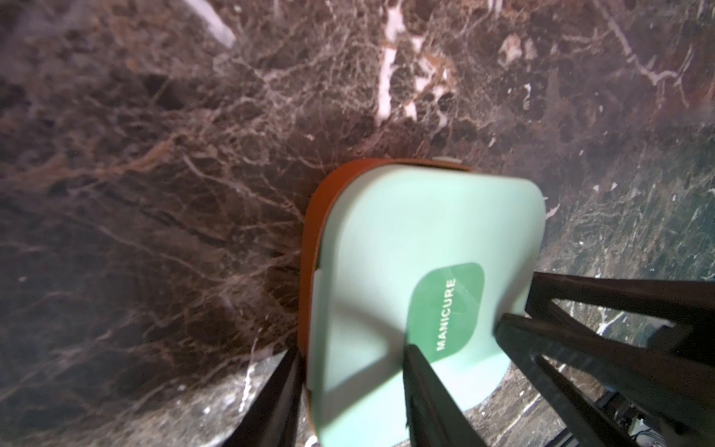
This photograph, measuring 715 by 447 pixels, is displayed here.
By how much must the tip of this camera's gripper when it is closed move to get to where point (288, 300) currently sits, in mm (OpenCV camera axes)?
(-24, -21, 1)

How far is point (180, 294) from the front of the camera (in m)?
0.080

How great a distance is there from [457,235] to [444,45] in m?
0.073

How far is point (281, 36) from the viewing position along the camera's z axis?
76mm

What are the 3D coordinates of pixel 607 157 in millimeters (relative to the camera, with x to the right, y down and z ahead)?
(186, -41, 181)

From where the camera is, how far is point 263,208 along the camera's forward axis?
0.279 feet

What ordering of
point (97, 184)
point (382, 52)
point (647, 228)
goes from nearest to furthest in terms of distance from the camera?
point (97, 184), point (382, 52), point (647, 228)

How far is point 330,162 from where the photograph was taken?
9.2 cm

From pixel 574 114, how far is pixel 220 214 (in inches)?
7.85

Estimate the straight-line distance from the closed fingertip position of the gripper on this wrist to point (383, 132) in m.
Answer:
0.083

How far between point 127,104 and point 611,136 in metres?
0.269

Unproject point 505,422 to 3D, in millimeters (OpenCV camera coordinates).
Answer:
(128, 159, 206)

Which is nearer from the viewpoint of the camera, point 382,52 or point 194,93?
point 194,93

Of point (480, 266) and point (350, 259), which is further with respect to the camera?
point (480, 266)

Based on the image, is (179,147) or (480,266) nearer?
(179,147)

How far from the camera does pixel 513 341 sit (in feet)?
0.345

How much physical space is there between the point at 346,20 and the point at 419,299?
0.298 feet

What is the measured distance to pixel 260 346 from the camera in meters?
0.096

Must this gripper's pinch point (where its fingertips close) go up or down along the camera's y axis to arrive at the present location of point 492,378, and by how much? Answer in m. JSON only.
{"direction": "down", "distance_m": 0.023}

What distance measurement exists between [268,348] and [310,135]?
3.02 inches

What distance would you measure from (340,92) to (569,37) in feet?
0.454

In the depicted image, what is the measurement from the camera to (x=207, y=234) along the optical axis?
79 millimetres

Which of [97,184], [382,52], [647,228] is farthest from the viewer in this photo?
[647,228]

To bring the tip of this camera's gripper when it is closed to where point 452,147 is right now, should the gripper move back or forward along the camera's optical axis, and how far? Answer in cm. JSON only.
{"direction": "forward", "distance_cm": 2.0}

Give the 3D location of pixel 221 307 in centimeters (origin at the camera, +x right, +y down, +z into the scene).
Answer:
(-4.5, 2.9, 8.6)

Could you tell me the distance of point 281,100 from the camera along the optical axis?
0.080 metres

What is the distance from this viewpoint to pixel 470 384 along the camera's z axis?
0.369ft
